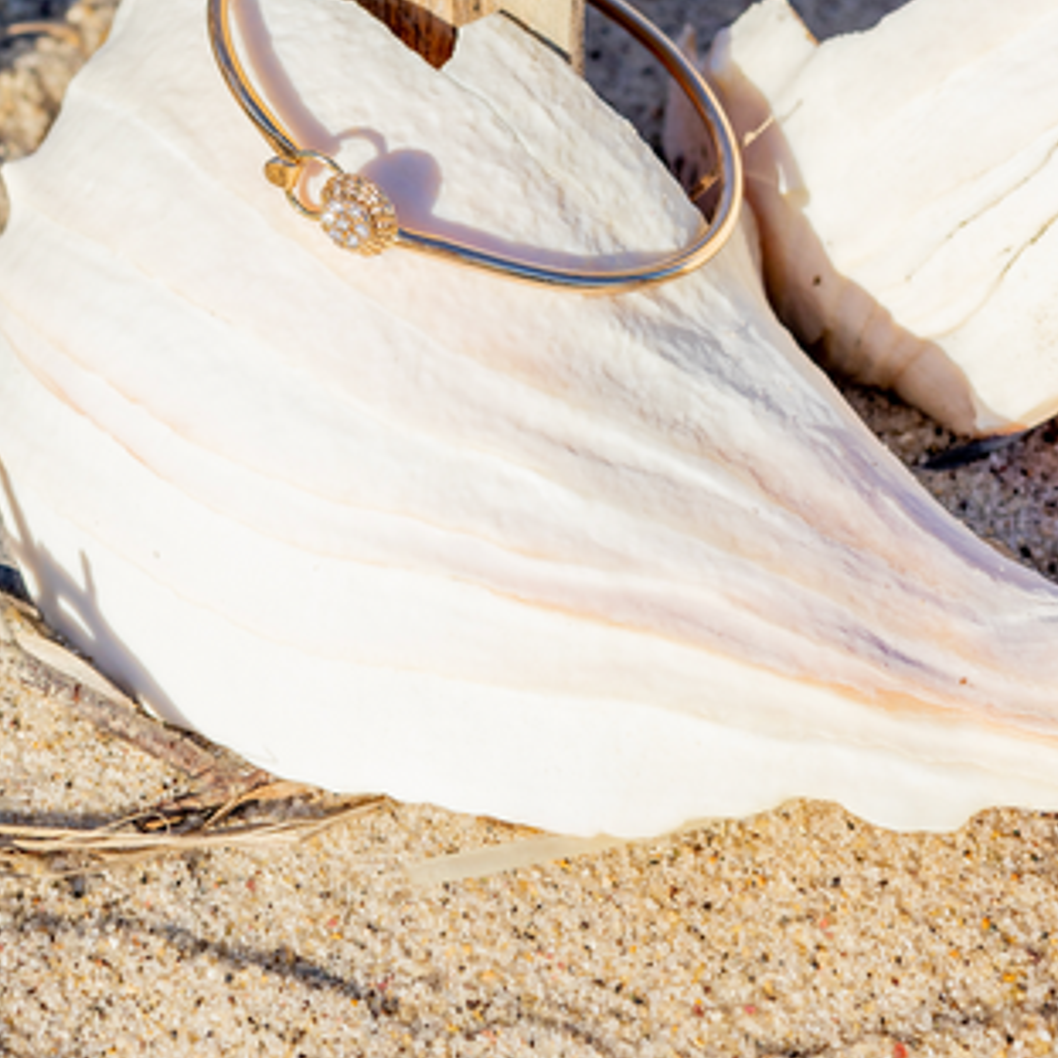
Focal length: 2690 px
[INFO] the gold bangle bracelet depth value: 0.318 m.
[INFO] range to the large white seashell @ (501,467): 0.317 m.
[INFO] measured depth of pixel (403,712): 0.315 m.
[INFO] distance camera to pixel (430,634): 0.313 m.
